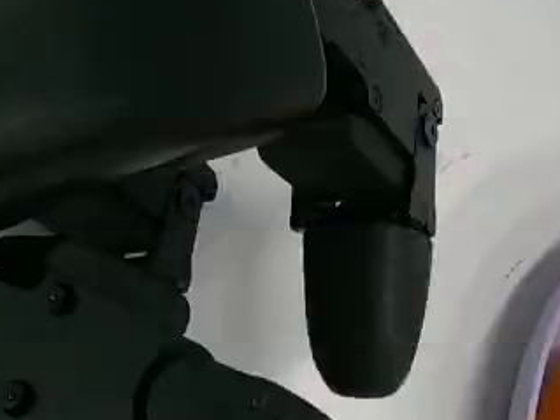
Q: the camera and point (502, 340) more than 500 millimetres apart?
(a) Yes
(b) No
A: b
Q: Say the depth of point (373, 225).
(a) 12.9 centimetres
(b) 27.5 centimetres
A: a
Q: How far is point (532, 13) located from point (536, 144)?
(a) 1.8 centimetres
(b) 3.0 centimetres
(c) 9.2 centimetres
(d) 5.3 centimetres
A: d
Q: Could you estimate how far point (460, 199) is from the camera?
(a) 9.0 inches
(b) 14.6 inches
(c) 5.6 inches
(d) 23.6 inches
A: a
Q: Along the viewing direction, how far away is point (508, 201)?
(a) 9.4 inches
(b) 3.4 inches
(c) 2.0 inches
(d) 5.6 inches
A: a
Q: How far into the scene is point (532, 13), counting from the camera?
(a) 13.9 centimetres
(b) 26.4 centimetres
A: b
